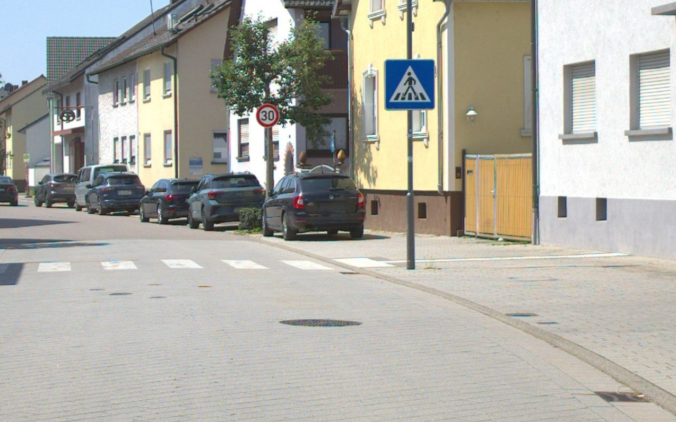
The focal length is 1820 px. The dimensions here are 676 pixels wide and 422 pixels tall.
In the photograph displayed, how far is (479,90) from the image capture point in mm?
39184

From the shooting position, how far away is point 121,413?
36.3 ft

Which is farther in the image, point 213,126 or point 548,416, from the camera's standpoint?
point 213,126

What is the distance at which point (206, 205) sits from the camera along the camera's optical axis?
5187cm

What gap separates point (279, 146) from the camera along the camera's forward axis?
57.0m

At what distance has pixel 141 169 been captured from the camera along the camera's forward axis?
230 ft

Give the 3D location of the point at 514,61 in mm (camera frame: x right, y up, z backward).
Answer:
(3820, 3211, -39290)

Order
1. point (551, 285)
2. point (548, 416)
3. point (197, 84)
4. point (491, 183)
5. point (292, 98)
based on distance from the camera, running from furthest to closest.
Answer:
point (197, 84) > point (292, 98) > point (491, 183) > point (551, 285) > point (548, 416)

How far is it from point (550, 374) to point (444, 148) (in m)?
27.2

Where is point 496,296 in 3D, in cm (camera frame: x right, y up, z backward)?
(181, -97, -2079)

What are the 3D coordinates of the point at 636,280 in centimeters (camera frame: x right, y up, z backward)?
(372, -86, -2276)

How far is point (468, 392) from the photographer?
1220 cm

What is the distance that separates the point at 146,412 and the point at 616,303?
9.45 metres

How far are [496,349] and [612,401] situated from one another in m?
3.13

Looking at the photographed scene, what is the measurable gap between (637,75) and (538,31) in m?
9.36

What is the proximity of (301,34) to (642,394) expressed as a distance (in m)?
42.0

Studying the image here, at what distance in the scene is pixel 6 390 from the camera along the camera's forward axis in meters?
12.4

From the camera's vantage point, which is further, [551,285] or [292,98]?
[292,98]

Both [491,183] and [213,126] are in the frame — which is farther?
[213,126]

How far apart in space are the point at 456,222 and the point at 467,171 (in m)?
1.34

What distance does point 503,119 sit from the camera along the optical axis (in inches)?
1547

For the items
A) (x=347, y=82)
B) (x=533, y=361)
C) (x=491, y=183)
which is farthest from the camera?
(x=347, y=82)

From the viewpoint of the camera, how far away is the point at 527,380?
1292 centimetres
